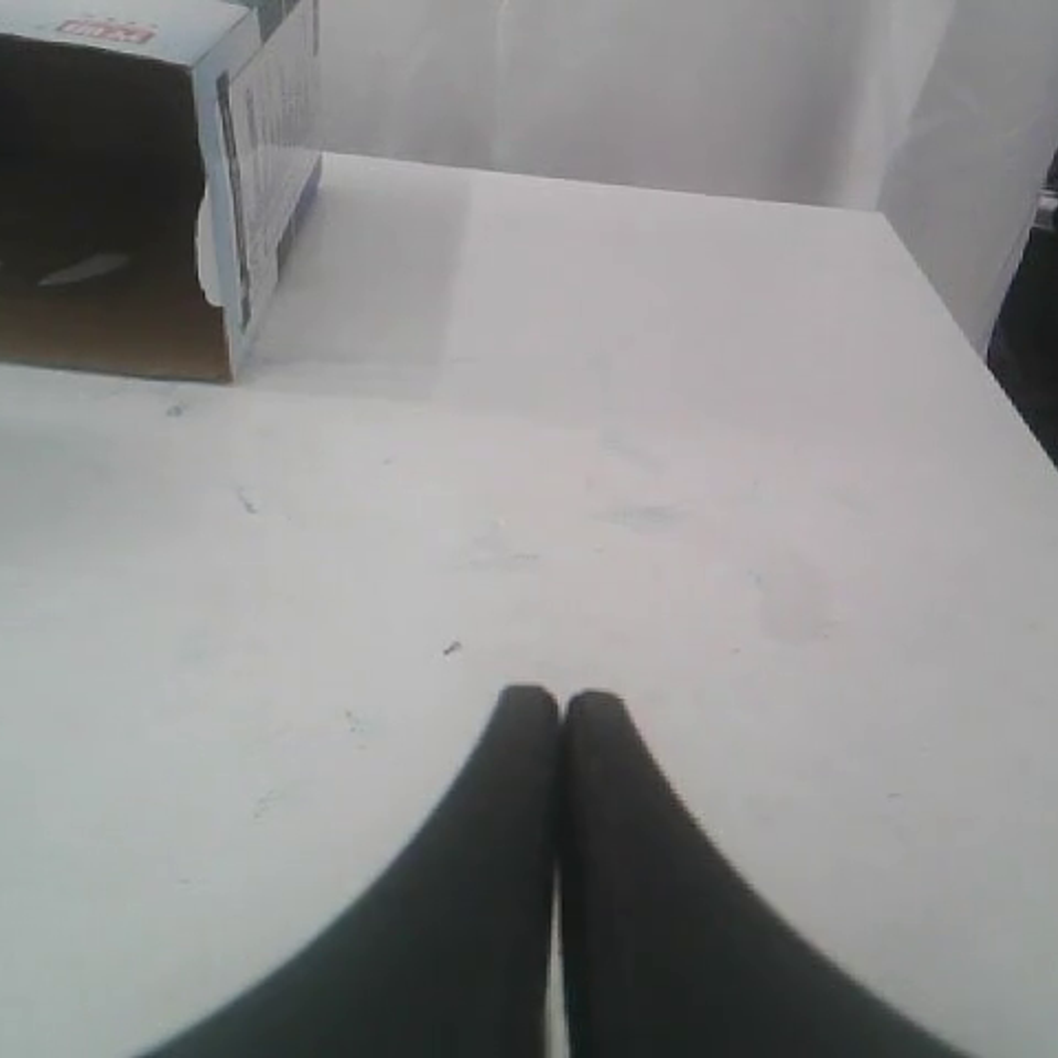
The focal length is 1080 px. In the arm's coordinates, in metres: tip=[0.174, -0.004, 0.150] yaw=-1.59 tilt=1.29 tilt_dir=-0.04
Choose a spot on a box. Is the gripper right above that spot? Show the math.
Box: pixel (261, 137)
Going straight down, the gripper lands: below the image
Offset right in the image ≈ -0.123 m
Offset up in the image ≈ 0.393 m
Image right, in the arm's axes = (cos(yaw), sin(yaw)) = (cos(-1.59), sin(-1.59)) = (-0.019, -1.000)
Image up, in the arm's axes = (-sin(yaw), cos(yaw)) = (1.000, -0.019)
Move = offset right × image right + offset up × image up = -0.123 × (-0.019, -1.000) + 0.393 × (1.000, -0.019) = (0.395, 0.116) m
Goal = tip + move = (0.174, -0.004) + (0.395, 0.116) = (0.569, 0.112) m
Distance to move = √(0.395² + 0.116²) = 0.412 m
Lined up (within 0.02 m)? 0.412 ≥ 0.02, so no
